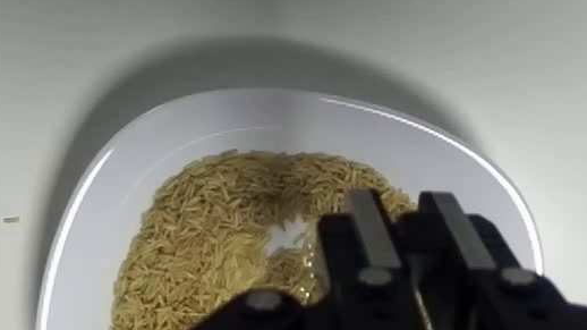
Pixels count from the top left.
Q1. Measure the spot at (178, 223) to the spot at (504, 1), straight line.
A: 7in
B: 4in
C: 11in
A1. A

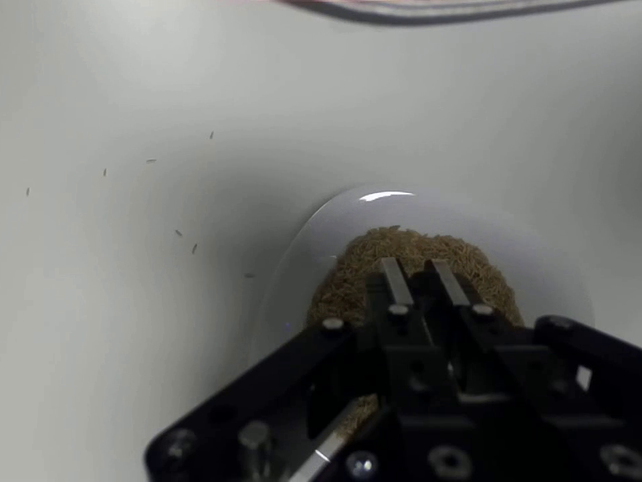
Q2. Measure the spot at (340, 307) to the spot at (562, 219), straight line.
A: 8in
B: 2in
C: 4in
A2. A

